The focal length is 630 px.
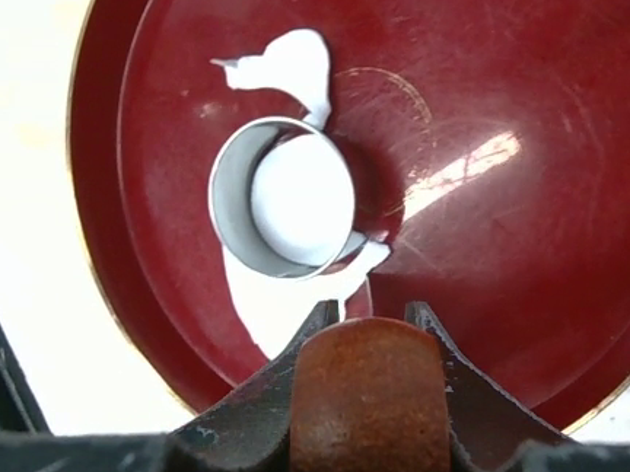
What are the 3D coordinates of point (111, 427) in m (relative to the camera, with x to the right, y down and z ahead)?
(-0.113, 0.109, 0.374)

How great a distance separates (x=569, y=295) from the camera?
0.257 m

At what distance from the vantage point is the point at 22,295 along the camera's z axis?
0.395 m

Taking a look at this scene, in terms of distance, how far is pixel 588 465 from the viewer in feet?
0.105

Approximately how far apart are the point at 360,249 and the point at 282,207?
0.141ft

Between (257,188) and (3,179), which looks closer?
(257,188)

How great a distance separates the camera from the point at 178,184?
0.335 meters

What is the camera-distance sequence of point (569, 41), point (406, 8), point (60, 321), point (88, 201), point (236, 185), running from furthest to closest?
1. point (60, 321)
2. point (88, 201)
3. point (236, 185)
4. point (406, 8)
5. point (569, 41)

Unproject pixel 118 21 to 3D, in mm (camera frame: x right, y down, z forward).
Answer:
(-96, -107, 324)

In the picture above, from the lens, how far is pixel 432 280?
0.282m

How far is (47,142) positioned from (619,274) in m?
0.313

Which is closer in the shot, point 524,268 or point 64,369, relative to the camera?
point 524,268

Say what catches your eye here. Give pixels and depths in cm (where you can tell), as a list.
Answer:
- ring [228,175]
- neat round white wrapper [301,200]: 29.8 cm

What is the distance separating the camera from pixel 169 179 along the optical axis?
1.105 ft

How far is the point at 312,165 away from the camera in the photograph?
293 mm

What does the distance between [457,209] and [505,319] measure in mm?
53

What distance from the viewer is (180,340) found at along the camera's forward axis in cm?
34.1

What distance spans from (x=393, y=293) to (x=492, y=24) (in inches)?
5.01
